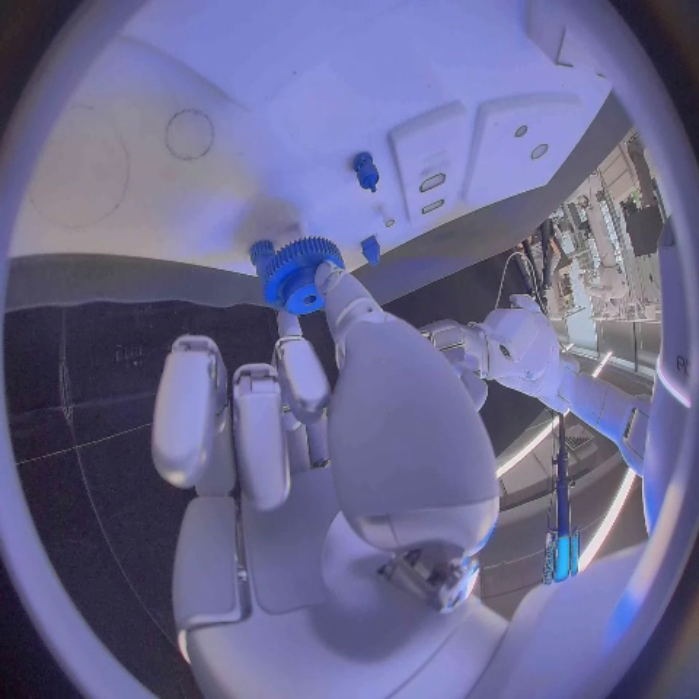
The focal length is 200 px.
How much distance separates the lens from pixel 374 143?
0.322 ft

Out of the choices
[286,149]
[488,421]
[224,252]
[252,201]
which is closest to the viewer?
[286,149]

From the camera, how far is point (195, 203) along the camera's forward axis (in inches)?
3.43

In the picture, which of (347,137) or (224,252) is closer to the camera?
(347,137)

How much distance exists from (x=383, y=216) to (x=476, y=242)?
0.311 meters

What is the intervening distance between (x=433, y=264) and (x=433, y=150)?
337 millimetres

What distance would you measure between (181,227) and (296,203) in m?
0.085

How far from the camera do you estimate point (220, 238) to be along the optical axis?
0.412 ft

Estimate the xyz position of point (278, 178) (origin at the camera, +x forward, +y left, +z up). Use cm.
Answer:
(10.2, 4.1, 8.7)

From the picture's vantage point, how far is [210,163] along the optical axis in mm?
71

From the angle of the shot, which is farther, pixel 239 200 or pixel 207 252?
pixel 207 252

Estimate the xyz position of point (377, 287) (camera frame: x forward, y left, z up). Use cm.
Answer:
(43.9, -8.0, 11.5)

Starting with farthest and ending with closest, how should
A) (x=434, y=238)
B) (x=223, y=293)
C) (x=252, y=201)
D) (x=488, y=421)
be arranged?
(x=488, y=421) → (x=434, y=238) → (x=223, y=293) → (x=252, y=201)

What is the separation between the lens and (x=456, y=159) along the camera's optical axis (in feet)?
0.369

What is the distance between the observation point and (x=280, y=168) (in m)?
0.095

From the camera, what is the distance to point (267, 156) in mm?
84

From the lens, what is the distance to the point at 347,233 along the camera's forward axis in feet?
0.632

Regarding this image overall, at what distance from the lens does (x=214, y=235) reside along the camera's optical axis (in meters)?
0.120

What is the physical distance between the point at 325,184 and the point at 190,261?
0.122 m

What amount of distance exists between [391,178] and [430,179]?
34 millimetres

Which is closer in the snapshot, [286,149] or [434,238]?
[286,149]

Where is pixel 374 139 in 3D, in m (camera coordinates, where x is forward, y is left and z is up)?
(0.095, -0.020, 0.106)

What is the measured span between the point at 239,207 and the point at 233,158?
36 mm
